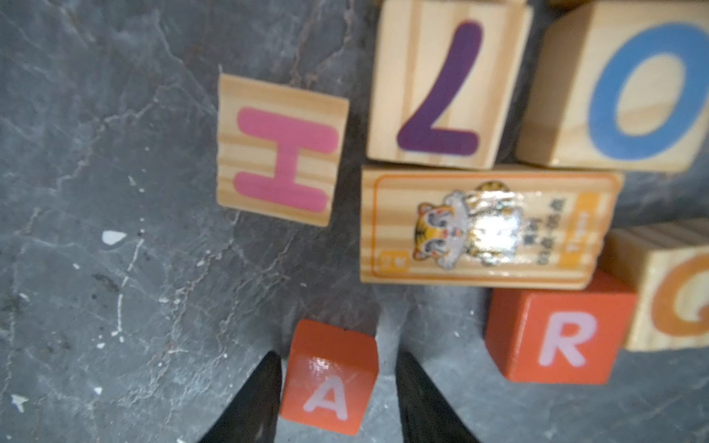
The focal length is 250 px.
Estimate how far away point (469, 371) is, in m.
0.10
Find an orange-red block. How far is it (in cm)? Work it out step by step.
Position in the image: (333, 360)
Edges: (287, 367), (372, 389)
Span in the image = sqrt((372 - 287)**2 + (389 - 367)**2) = 88 px
Actual span ~ 2.9 cm
Depth = focal length * actual span / span in the image = 250 * 2.9 / 88 = 8.2 cm
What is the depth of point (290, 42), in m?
0.07
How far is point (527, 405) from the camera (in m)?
0.10
